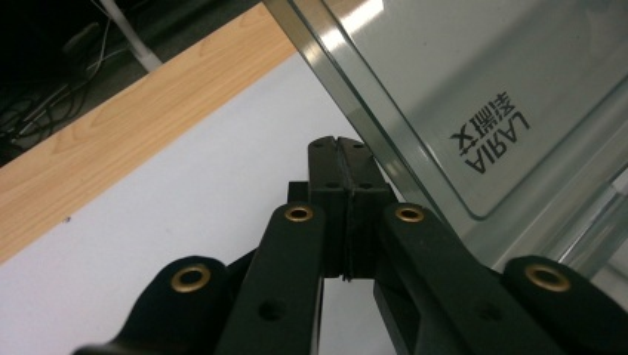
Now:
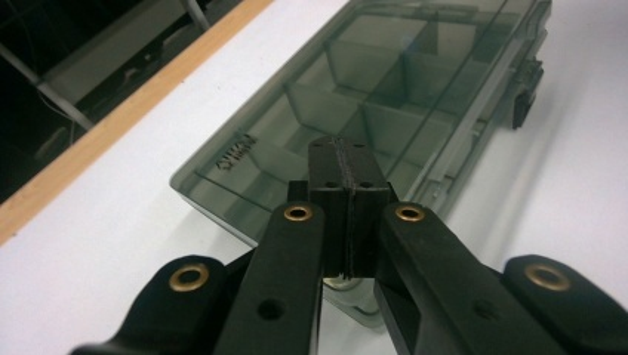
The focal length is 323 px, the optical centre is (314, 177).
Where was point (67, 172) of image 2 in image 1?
[143, 116]
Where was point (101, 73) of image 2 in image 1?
out of view
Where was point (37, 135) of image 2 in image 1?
[68, 25]
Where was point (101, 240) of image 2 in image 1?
hidden
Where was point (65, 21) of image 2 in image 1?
out of view
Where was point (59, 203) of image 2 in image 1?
[143, 182]
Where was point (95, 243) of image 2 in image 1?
hidden
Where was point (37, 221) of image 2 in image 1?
[106, 205]
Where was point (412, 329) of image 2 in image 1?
on the gripper
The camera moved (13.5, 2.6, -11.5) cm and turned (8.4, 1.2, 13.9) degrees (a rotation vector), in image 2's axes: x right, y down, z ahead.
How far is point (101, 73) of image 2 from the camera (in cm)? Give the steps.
Same point in image 1: out of view, so can't triangulate
Depth ≈ 141.2 cm
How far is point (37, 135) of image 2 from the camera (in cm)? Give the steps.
Same point in image 1: (68, 25)
Lens distortion: small
Without the rotation = (68, 25) rotated by (-8.4, -1.2, -13.9) degrees = (45, 138)
Parallax in x = 45 - 37 = 8 px, too small to triangulate
Depth ≈ 157.5 cm
